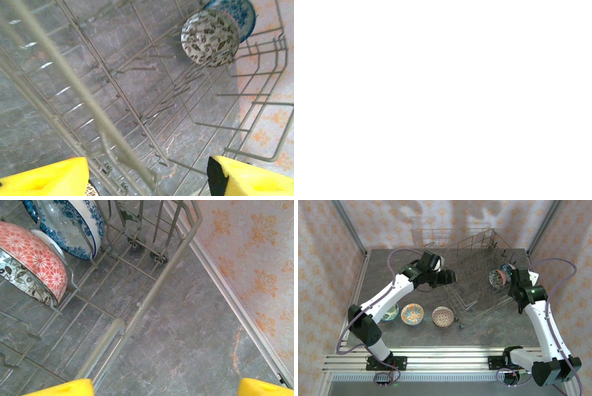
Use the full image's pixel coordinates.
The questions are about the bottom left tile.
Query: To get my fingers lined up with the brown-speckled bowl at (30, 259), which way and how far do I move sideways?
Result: 13.9 centimetres left.
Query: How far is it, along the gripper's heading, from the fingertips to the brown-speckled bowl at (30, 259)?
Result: 13.9 centimetres or so.
